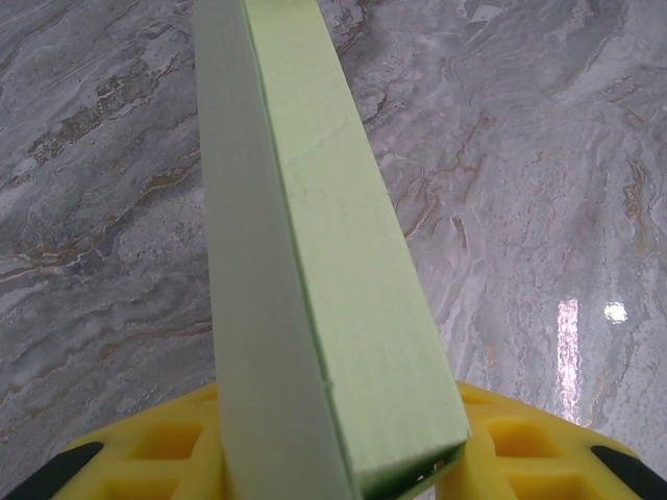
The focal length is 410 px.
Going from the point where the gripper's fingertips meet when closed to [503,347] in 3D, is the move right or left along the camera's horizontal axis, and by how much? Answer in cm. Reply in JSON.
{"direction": "right", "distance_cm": 9.3}

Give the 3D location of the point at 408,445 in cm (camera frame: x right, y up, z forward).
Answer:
(1.0, -2.9, 6.0)

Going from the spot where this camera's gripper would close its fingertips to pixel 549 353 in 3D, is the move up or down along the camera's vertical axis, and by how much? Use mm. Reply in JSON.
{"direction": "down", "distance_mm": 23}

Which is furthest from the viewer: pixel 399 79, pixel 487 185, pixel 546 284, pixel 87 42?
pixel 87 42

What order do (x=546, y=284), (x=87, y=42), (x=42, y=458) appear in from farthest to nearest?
(x=87, y=42) > (x=546, y=284) > (x=42, y=458)

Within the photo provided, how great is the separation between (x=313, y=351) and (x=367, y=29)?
370mm

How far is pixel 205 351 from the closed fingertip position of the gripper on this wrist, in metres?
0.161

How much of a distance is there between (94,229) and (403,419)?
0.274 meters

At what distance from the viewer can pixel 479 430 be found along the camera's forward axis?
0.220 feet

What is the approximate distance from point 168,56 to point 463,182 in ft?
0.888

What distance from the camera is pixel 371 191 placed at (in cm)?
8.4

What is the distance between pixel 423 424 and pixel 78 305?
0.823 ft

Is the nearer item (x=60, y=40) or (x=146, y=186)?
(x=146, y=186)

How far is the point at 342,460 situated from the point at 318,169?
0.174 feet

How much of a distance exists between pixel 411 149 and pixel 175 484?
0.904 feet

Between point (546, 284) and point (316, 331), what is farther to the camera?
point (546, 284)

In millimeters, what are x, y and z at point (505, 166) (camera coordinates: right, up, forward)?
(120, 61, 291)

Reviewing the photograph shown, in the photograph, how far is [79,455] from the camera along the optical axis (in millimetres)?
60

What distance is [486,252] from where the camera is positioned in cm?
26.0

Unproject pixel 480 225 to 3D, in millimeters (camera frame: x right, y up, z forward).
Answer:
(94, 17, 269)

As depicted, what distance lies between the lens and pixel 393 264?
7.5cm

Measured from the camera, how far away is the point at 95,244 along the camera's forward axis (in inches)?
10.45

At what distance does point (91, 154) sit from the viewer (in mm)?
300

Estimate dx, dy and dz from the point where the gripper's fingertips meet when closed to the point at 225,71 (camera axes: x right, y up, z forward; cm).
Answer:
(-2.9, 7.8, 0.5)

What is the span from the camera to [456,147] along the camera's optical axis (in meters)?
0.300

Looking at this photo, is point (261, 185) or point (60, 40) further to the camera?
point (60, 40)

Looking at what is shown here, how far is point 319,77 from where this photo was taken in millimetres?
100
